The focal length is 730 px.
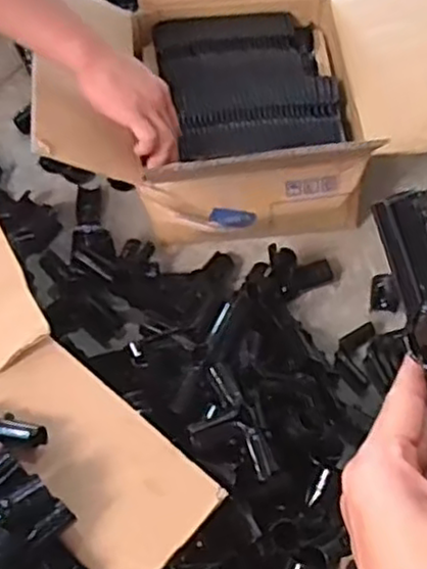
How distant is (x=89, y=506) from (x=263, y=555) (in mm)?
174

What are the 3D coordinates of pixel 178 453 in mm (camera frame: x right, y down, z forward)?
(-34, 160, 688)

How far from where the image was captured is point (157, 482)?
2.211ft

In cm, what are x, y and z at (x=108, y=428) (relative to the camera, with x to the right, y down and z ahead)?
(-10.0, 13.8, 69.9)

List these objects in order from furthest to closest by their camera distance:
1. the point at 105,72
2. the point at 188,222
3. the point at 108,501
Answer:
the point at 188,222 → the point at 105,72 → the point at 108,501

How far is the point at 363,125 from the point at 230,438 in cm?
45.2

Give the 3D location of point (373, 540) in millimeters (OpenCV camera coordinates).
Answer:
(65, 104, 285)

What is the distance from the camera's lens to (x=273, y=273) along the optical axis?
3.016 feet

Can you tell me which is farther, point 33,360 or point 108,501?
point 33,360

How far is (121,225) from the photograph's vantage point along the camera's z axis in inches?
40.76

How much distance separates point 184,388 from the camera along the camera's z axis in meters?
0.767

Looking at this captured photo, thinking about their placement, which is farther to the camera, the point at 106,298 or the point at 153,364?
the point at 106,298

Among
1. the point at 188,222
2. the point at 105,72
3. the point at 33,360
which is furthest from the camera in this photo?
the point at 188,222

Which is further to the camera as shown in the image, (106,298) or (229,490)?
(106,298)

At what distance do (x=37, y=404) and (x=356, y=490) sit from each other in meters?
0.471

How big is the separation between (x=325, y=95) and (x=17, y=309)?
1.609ft

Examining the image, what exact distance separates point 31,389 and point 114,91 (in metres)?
0.354

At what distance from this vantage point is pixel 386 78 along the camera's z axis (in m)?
0.966

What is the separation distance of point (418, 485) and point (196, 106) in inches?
29.80

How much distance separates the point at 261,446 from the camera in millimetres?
704

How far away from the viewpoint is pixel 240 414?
71.5 cm

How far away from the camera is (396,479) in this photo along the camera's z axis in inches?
11.46

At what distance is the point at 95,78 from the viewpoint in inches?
33.60
